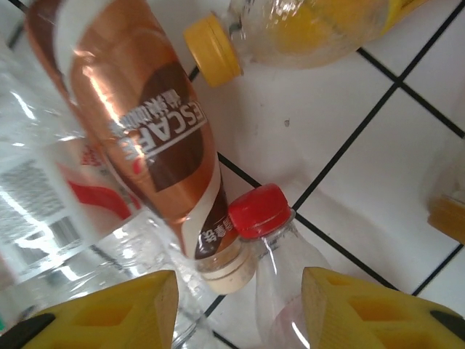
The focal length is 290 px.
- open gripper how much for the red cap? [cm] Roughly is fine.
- Roughly 3 cm
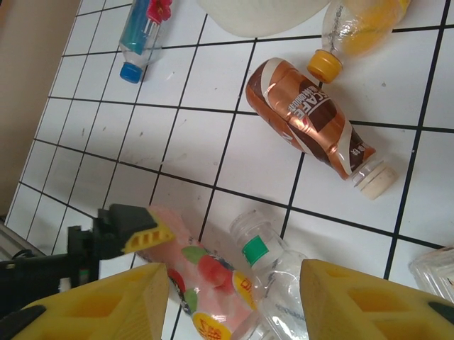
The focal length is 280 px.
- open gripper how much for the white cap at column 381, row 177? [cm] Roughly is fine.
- Roughly 2 cm
